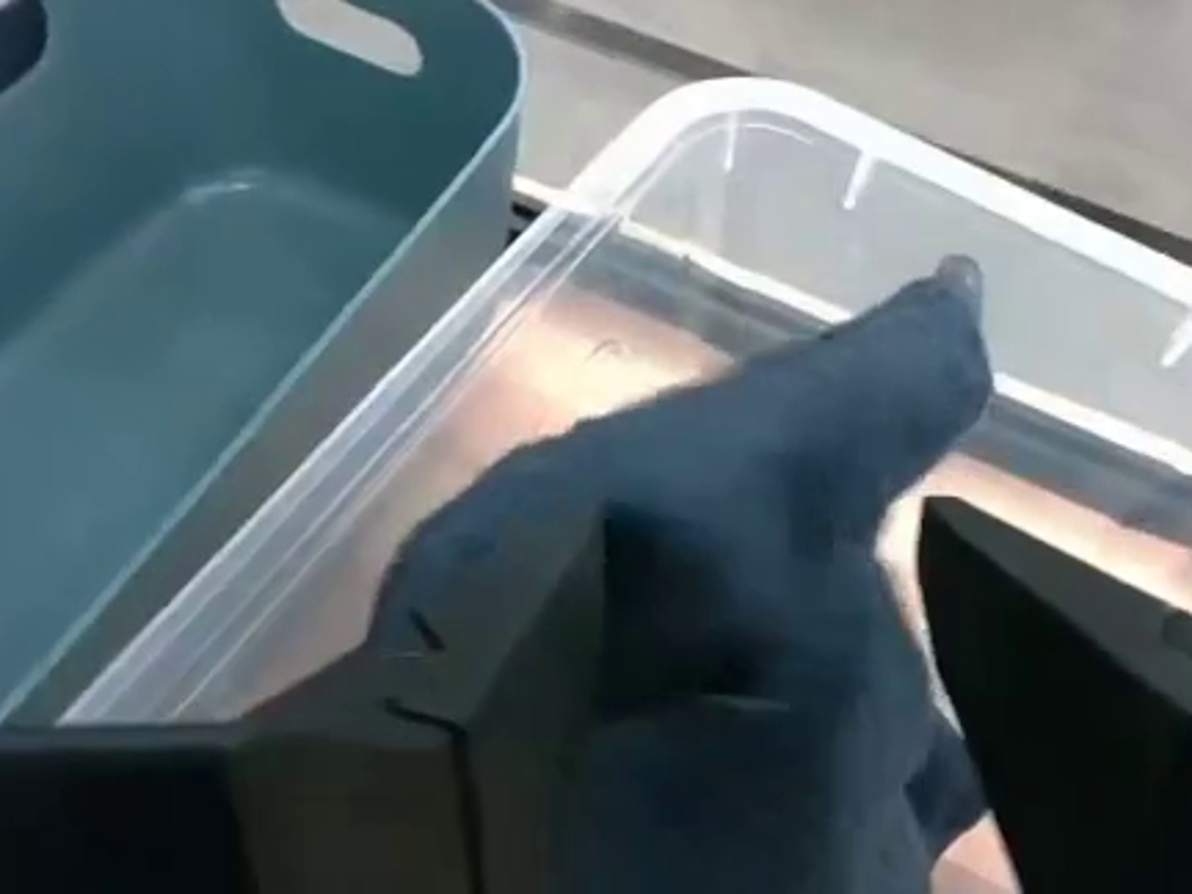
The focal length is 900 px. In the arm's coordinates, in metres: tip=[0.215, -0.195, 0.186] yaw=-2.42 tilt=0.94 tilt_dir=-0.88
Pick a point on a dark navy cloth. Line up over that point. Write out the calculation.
Dark navy cloth: at (757, 594)
Spot straight below the gripper: (783, 553)
Gap right in the picture ≈ -0.004 m
Gap up in the picture ≈ -0.008 m
Picture right, in the arm's axes = (cos(yaw), sin(yaw)) = (cos(-2.42), sin(-2.42)) = (-0.751, -0.661)
Picture up, in the arm's axes = (-sin(yaw), cos(yaw)) = (0.661, -0.751)
Move = gap right × picture right + gap up × picture up = -0.004 × (-0.751, -0.661) + (-0.008) × (0.661, -0.751) = (-0.002, 0.009) m
New position = tip + move = (0.215, -0.195) + (-0.002, 0.009) = (0.213, -0.186) m
Length of the move = √((-0.002)² + 0.009²) = 0.009 m
Lined up before moving (within 0.02 m)? 0.009 < 0.02, so yes
